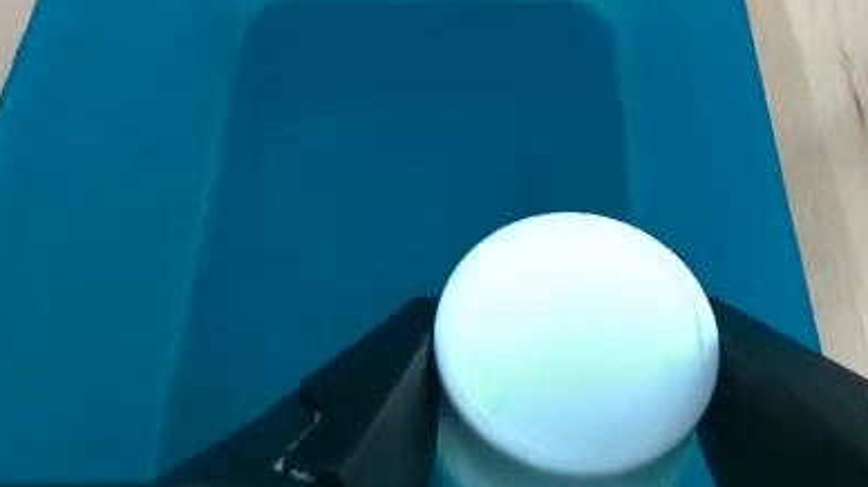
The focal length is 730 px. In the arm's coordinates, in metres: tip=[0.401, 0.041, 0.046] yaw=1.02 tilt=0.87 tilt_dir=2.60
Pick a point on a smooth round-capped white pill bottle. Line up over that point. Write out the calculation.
Smooth round-capped white pill bottle: at (578, 351)
Spot straight below the gripper: (578, 336)
Error right in the image ~ -0.002 m
Error up in the image ~ -0.008 m
Image right, in the arm's axes = (cos(yaw), sin(yaw)) = (cos(1.02), sin(1.02)) = (0.523, 0.852)
Image up, in the arm's axes = (-sin(yaw), cos(yaw)) = (-0.852, 0.523)
Move = error right * image right + error up * image up = -0.002 * (0.523, 0.852) + (-0.008) * (-0.852, 0.523) = (0.006, -0.006) m
Goal = tip + move = (0.401, 0.041) + (0.006, -0.006) = (0.407, 0.035) m
Length of the move = sqrt(0.006**2 + (-0.006)**2) = 0.008 m
Lined up before moving (within 0.02 m)? 0.008 < 0.02, so yes
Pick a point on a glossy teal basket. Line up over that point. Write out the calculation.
Glossy teal basket: at (65, 240)
Spot straight below the gripper: (578, 336)
Error right in the image ~ -0.089 m
Error up in the image ~ 0.021 m
Image right, in the arm's axes = (cos(yaw), sin(yaw)) = (cos(1.02), sin(1.02)) = (0.523, 0.852)
Image up, in the arm's axes = (-sin(yaw), cos(yaw)) = (-0.852, 0.523)
Move = error right * image right + error up * image up = -0.089 * (0.523, 0.852) + 0.021 * (-0.852, 0.523) = (-0.064, -0.065) m
Goal = tip + move = (0.401, 0.041) + (-0.064, -0.065) = (0.337, -0.024) m
Length of the move = sqrt((-0.064)**2 + (-0.065)**2) = 0.091 m
Lined up before moving (within 0.02 m)? 0.091 >= 0.02, so no
